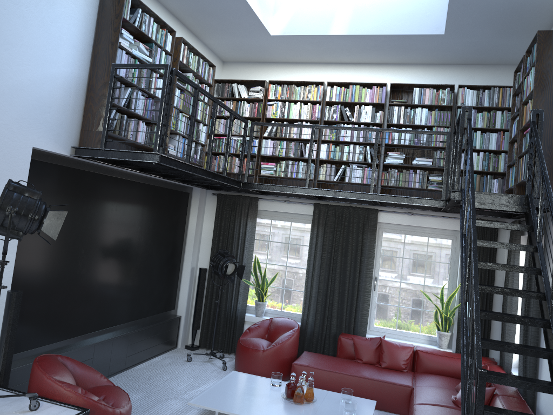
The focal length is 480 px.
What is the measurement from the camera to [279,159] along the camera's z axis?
7.33 metres

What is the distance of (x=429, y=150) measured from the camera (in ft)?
22.1

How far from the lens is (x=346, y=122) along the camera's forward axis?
6891mm

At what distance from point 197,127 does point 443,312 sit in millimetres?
4057

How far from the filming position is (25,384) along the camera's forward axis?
4.37 metres

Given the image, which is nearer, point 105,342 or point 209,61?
point 105,342

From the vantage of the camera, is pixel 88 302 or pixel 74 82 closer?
pixel 74 82

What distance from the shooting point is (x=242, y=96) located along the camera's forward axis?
7.34 meters

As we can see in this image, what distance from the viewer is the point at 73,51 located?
14.8 feet

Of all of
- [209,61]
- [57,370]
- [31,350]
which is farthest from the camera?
[209,61]

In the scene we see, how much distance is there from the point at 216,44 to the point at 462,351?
211 inches

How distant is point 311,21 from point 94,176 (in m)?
3.41

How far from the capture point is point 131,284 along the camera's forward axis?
6010 mm

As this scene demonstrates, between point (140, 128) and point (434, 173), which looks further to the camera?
point (434, 173)

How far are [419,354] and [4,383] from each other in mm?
4662

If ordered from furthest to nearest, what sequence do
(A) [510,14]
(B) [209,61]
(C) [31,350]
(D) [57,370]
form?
(B) [209,61] → (A) [510,14] → (C) [31,350] → (D) [57,370]

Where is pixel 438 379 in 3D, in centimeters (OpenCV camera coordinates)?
(192, 227, 569)

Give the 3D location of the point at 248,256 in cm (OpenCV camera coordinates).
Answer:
(-43, 102, 720)

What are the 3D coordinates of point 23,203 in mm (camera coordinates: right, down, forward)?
(-1684, 101, 3186)

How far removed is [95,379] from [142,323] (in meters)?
2.11

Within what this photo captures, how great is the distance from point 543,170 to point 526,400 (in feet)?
7.67

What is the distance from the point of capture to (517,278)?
5.69 meters

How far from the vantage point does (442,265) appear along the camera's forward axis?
6667mm
